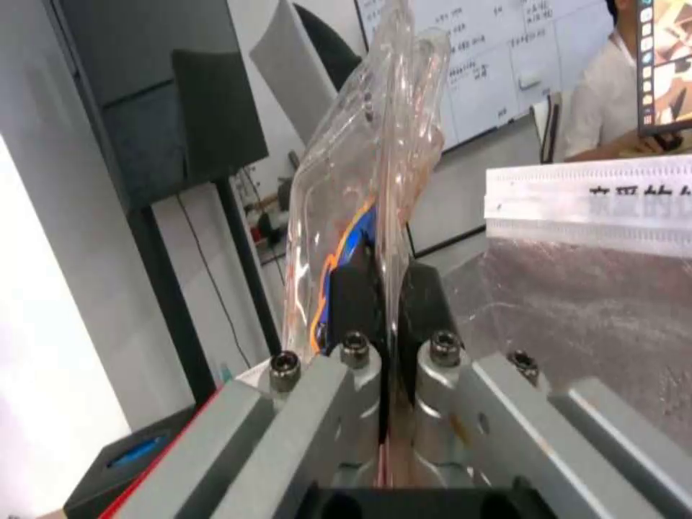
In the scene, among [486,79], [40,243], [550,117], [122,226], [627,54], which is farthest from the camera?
[486,79]

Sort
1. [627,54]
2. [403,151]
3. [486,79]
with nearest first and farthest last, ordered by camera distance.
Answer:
[403,151]
[627,54]
[486,79]

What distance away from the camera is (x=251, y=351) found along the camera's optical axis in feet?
4.49

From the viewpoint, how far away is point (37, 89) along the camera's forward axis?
27.77 inches

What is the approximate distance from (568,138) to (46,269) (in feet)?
6.25

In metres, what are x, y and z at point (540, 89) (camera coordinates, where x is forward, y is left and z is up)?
(2.584, -1.416, 0.946)

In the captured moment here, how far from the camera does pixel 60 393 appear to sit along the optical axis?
2.380 feet

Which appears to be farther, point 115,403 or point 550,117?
point 550,117

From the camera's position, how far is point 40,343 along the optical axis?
70.3 cm

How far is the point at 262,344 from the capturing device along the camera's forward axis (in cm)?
147.1

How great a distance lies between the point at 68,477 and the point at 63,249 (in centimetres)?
39.0

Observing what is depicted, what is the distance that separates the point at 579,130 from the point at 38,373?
1962 millimetres

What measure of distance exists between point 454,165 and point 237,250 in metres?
2.06

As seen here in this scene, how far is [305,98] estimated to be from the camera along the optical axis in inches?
61.44

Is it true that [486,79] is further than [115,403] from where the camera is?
Yes

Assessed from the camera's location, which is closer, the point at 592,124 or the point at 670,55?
the point at 670,55

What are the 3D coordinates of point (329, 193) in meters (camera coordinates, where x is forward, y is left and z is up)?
(0.151, 0.008, 0.021)

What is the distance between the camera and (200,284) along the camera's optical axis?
1.12 meters

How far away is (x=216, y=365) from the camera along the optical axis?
3.655 ft

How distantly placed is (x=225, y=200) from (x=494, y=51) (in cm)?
214.9

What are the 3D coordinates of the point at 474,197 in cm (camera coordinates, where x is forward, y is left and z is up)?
(296.1, -106.3, 39.5)

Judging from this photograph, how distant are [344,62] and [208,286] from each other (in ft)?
3.12

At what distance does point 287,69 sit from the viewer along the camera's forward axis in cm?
151.6
